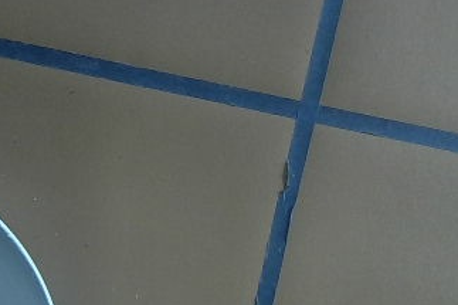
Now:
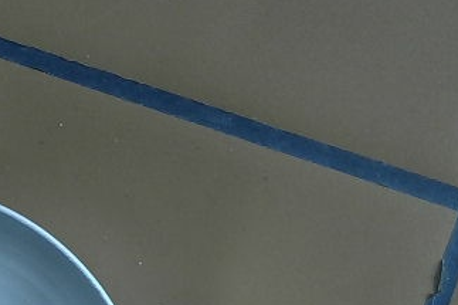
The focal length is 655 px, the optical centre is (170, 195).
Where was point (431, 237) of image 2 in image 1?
[276, 144]
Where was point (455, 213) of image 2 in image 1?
[293, 120]
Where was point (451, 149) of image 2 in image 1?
[283, 68]
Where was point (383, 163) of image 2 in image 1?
[229, 87]
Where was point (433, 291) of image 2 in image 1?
[283, 188]
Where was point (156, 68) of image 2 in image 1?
[25, 26]
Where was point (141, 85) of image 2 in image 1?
[14, 43]
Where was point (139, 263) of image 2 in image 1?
[34, 199]
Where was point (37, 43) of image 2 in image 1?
out of view
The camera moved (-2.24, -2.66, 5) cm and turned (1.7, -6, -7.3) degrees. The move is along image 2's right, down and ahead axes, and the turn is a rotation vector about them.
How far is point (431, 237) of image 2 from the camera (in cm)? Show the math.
In image 1: (276, 144)
Lens distortion: small
Without the rotation = (276, 144) rotated by (-1.7, 6, 7.3) degrees = (352, 181)
Disparity in x = 352 − 431 = -79 px
Pixels from centre = 352 − 170 = 182 px
Depth = (focal length × move right − pixels from centre × move ahead) / disparity = (655 × (-2.24) − 182 × 5) / (-79) = (-1467.2 − 910) / (-79) = -2377.2 / (-79) = 30.1 cm
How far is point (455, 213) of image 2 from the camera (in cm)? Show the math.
In image 1: (293, 120)
Lens distortion: small
Without the rotation = (293, 120) rotated by (-1.7, 6, 7.3) degrees = (373, 159)
Disparity in x = 373 − 455 = -82 px
Pixels from centre = 373 − 170 = 203 px
Depth = (focal length × move right − pixels from centre × move ahead) / disparity = (655 × (-2.24) − 203 × 5) / (-82) = (-1467.2 − 1015) / (-82) = -2482.2 / (-82) = 30.3 cm
